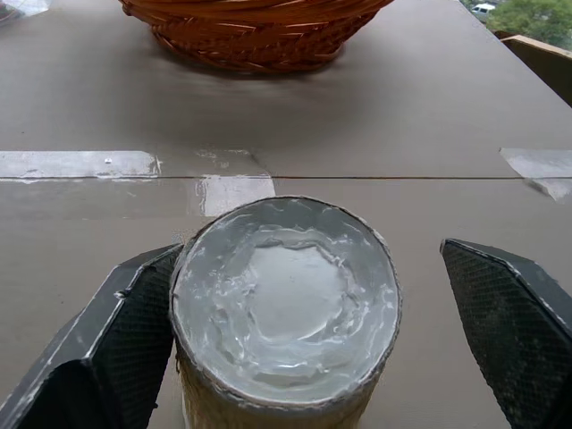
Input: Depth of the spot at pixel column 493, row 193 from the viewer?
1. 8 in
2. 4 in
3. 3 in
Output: 1
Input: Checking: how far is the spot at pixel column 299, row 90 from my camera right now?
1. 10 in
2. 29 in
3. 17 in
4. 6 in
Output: 1
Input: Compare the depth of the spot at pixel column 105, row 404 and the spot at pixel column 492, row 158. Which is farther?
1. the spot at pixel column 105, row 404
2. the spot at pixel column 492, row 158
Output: 2
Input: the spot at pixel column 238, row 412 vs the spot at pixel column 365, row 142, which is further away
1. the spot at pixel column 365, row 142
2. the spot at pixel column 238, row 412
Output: 1
